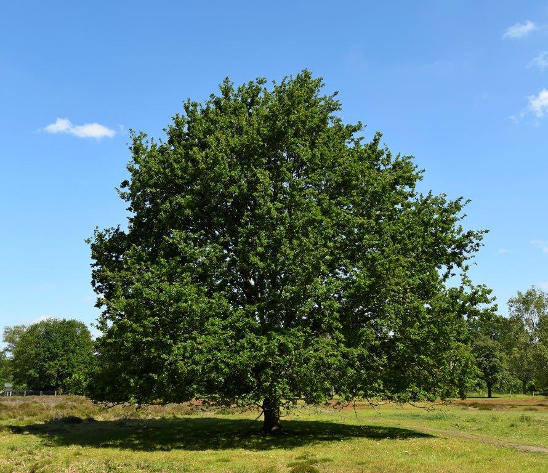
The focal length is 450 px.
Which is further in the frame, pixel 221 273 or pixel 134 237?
pixel 134 237

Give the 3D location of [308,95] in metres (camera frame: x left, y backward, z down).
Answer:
(-2.33, -30.52, -9.64)

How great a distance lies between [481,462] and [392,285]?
8.99 metres

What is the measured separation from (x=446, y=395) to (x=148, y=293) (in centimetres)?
1832

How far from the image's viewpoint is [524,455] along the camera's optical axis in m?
21.7

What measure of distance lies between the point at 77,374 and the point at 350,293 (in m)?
17.9

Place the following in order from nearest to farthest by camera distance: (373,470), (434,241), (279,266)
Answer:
1. (373,470)
2. (279,266)
3. (434,241)

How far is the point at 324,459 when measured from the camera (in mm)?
19766

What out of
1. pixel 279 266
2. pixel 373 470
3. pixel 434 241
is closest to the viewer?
pixel 373 470

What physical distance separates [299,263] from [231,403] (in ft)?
29.1

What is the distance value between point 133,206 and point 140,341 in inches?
416

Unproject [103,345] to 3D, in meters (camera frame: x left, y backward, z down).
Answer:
(9.31, -24.38, 5.92)

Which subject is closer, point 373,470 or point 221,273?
point 373,470

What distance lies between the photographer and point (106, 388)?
25.7m

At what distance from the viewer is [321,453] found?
71.7 ft

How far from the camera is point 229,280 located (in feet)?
88.6

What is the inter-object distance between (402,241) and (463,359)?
24.6 feet

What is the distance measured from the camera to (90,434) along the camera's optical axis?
31062 mm

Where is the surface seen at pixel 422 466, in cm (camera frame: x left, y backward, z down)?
(-607, -1833, 942)

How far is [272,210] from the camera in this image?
24.0m

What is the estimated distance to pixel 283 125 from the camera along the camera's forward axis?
92.0 feet

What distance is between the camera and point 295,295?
2359 cm
